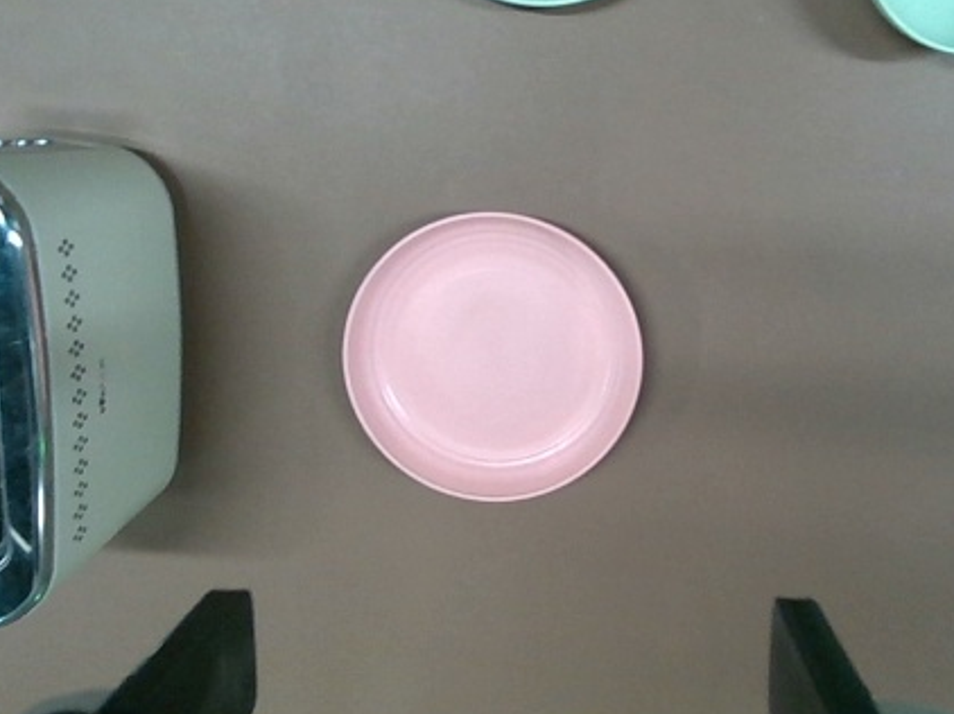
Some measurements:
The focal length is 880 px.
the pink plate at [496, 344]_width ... 7.8 in
